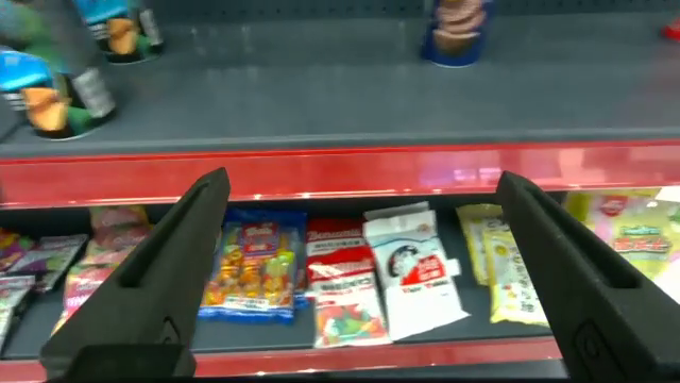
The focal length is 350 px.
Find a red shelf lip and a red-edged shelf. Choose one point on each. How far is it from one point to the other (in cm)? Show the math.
Red shelf lip: at (446, 170), depth ≈ 28.1 cm
Red-edged shelf: at (319, 170), depth ≈ 28.1 cm
Offset in the image plane ≈ 10.3 cm
Depth offset = 28.1 − 28.1 = 0.0 cm
Distance = √(offset in the image plane² + depth offset²) = √(10.3² + 0.0²) = 10.3 cm
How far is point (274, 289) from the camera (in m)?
0.62
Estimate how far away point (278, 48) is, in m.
0.42
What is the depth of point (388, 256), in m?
0.64
